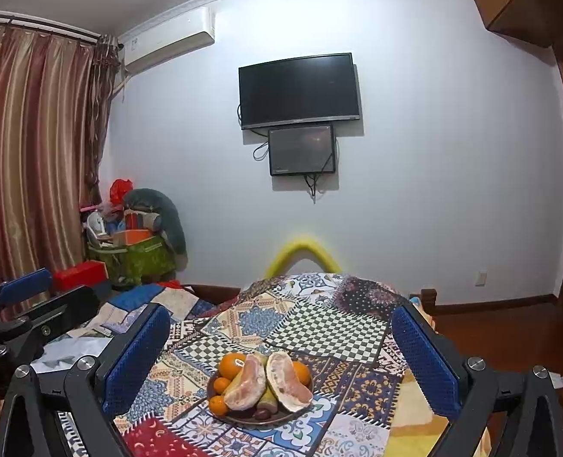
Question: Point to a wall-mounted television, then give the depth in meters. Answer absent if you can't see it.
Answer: (299,90), 1.43 m

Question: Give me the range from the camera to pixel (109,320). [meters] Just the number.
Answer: 0.93

